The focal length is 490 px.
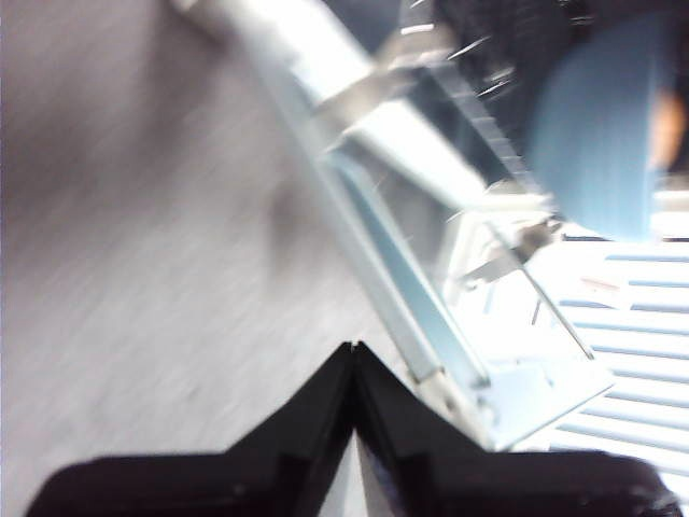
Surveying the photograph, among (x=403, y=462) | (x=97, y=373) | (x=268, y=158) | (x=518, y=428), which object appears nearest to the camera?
(x=403, y=462)

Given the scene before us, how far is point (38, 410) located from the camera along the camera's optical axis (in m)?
0.155

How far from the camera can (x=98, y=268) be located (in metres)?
0.170

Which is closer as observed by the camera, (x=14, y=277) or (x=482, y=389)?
(x=14, y=277)

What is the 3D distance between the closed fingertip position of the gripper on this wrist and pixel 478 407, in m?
0.073

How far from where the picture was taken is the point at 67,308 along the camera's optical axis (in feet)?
0.530

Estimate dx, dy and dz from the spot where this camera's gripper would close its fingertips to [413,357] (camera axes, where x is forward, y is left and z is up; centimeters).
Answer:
(3.2, -1.8, -0.1)

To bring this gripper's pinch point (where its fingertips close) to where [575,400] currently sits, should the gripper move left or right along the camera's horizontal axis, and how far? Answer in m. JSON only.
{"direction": "right", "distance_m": 0.116}

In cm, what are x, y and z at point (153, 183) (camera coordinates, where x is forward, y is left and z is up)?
(18.6, 7.6, 2.9)

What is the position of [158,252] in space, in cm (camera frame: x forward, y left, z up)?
(18.9, 7.5, 0.3)

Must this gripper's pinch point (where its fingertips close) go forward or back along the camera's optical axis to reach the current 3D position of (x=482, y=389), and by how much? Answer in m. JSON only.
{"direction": "forward", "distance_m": 0.063}

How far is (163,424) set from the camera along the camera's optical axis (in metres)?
0.195

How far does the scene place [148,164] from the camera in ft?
0.603

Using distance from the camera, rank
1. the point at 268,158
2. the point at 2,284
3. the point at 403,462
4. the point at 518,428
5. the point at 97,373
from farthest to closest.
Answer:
the point at 268,158, the point at 518,428, the point at 97,373, the point at 2,284, the point at 403,462

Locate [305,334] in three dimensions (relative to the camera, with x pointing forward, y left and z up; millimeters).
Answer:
(269, 26, -41)

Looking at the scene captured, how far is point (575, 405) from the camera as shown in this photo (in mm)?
252

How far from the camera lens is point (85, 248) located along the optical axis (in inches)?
6.53

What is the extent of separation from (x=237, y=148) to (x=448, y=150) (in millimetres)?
116

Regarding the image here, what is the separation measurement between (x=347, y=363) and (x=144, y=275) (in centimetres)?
10.6

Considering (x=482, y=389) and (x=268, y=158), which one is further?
(x=268, y=158)

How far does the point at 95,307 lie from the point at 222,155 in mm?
83

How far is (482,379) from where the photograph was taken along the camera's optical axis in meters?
0.189

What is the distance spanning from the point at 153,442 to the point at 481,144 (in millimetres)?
212

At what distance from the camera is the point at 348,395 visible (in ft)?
0.353

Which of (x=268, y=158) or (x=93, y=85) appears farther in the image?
(x=268, y=158)

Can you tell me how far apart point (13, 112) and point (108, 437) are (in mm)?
112

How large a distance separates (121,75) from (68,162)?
3.7 centimetres
